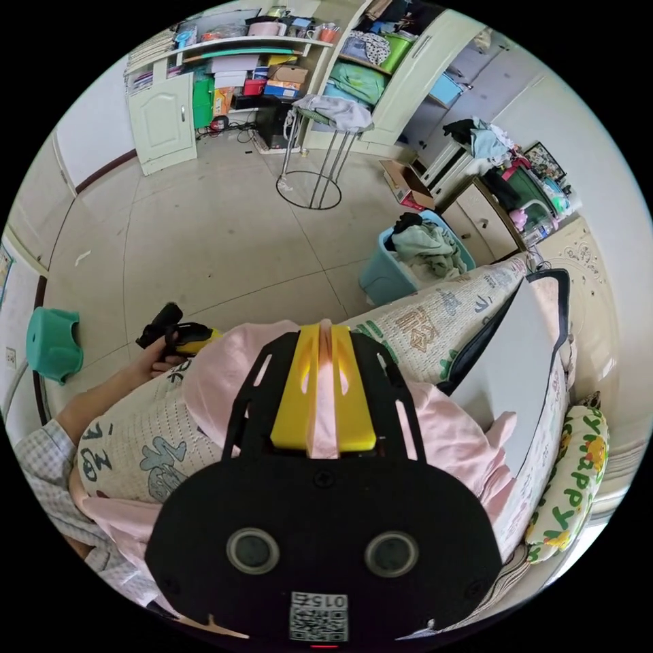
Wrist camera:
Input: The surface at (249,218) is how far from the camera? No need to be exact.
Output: About 83 centimeters
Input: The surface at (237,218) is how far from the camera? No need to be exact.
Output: About 81 centimeters
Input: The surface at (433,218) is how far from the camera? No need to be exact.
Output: About 77 centimeters
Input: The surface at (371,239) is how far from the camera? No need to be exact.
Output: About 102 centimeters
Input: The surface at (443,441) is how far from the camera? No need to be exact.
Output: About 20 centimeters
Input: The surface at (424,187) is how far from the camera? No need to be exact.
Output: About 111 centimeters
